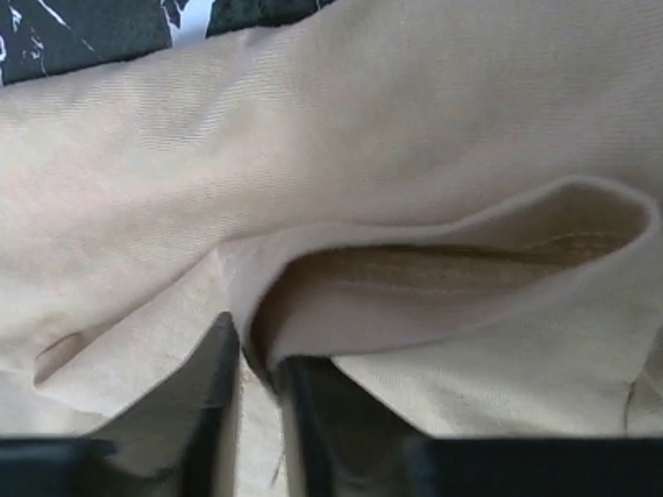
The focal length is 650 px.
What's the depth to the spot at column 271, row 86? Answer: approx. 11.9 cm
Of the spot at column 151, row 355 and the spot at column 174, row 0, which one is farther from the camera? Answer: the spot at column 151, row 355
How far does the camera sit from the spot at column 384, row 118? Answer: approx. 11.5 cm
